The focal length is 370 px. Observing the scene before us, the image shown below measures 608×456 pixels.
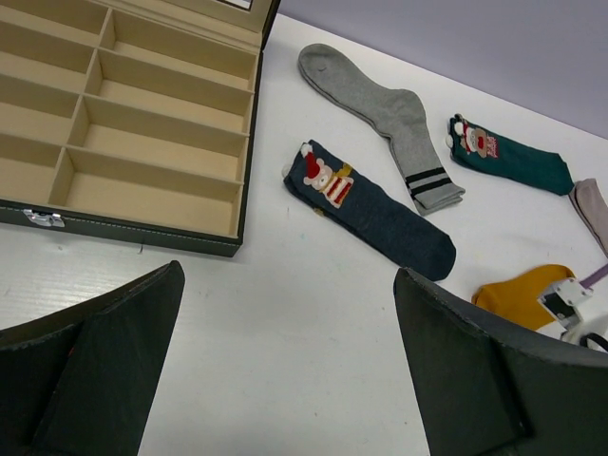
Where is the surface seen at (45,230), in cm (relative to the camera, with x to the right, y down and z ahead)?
(-23.9, 0.0, 34.1)

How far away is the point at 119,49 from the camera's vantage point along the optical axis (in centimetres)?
42.2

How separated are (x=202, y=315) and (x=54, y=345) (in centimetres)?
30.5

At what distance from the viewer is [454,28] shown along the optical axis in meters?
0.563

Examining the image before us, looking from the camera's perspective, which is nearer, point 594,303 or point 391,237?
point 594,303

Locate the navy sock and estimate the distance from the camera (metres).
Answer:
[372, 203], 0.475 metres

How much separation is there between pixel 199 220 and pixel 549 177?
59.6cm

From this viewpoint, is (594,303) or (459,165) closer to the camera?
(594,303)

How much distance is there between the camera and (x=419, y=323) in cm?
11.9

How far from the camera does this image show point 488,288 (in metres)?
0.504

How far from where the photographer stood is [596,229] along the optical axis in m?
0.644

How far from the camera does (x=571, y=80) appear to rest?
0.645m

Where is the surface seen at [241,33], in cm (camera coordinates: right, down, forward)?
(-7.2, -23.2, 43.6)

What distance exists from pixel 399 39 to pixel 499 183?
28.1 centimetres

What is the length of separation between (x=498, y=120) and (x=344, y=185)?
1.242ft

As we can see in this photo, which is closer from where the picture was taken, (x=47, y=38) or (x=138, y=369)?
(x=138, y=369)

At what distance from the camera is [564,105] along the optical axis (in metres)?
0.701

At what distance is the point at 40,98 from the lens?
0.356m
